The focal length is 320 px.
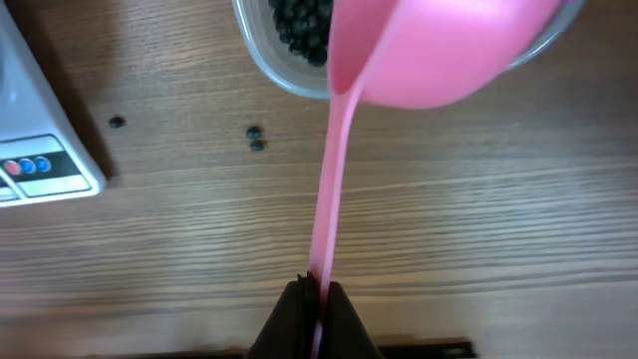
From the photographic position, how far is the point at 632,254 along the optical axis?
0.30 metres

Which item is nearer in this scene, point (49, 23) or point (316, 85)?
point (316, 85)

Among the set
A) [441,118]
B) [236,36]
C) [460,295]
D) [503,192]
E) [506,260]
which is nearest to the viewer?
[236,36]

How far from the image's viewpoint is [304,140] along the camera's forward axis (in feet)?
0.86

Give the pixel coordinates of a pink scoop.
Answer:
(429, 50)

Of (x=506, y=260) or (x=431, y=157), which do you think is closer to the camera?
(x=431, y=157)

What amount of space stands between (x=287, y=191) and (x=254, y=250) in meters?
0.08

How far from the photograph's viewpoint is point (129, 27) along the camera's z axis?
22.8cm

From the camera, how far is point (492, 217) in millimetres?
291

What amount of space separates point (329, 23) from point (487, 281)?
29.7 cm

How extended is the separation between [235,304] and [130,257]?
0.406 ft

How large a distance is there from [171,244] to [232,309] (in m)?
0.11

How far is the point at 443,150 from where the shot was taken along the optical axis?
26.2cm

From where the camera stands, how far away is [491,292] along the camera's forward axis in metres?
0.34

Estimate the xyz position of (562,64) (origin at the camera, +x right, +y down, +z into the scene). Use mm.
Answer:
(174, -81, 226)

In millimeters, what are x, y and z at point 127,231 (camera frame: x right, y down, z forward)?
(-189, 53, 321)

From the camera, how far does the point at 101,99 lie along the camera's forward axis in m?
0.26

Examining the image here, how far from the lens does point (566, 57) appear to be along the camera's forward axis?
223mm
